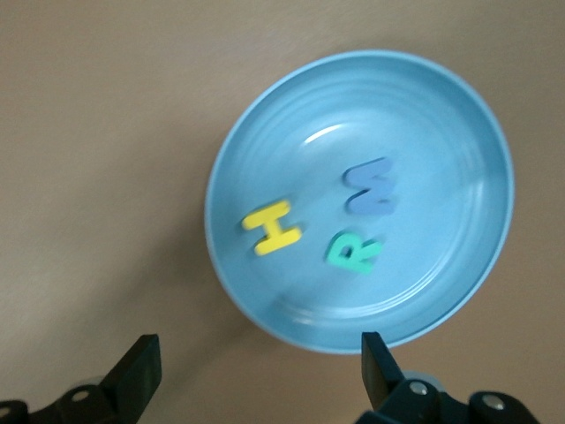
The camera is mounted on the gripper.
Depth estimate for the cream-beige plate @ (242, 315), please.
No cream-beige plate in view

From this vantage point, how far off is the blue plate @ (441, 291)?
24.3 cm

